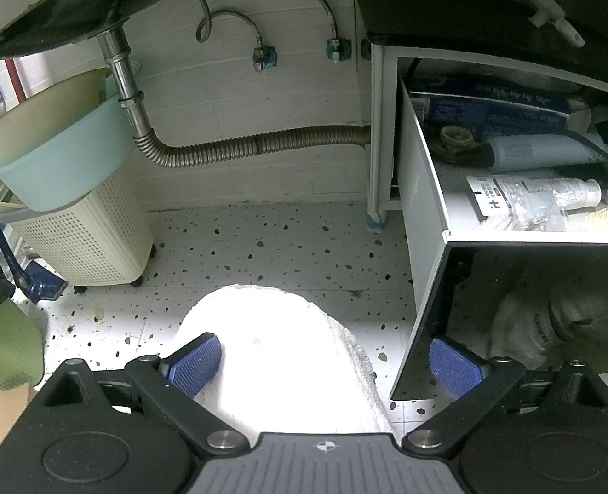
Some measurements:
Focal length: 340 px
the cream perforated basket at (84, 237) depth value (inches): 26
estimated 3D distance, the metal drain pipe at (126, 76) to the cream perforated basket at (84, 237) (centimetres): 40
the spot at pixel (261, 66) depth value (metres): 0.67
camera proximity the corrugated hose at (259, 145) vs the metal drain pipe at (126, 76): metal drain pipe
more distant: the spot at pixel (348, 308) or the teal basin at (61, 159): spot at pixel (348, 308)
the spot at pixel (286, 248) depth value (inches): 36
